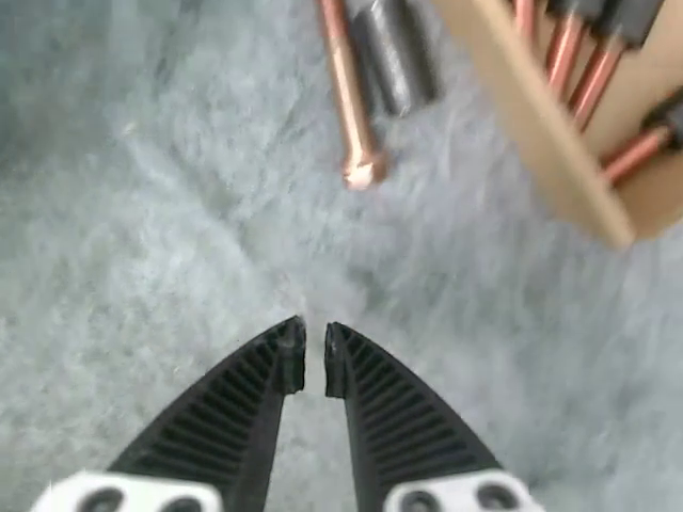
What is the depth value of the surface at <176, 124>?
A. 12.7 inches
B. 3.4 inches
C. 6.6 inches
C.

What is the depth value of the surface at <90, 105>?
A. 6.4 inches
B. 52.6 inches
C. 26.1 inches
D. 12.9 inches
A.

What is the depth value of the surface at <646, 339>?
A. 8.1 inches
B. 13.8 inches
A.

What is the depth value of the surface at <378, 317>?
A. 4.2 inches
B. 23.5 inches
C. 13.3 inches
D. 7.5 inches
D.

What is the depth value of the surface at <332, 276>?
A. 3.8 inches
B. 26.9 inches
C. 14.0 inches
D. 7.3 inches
D.

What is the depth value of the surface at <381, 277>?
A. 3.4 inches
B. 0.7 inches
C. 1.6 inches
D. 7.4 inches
D.

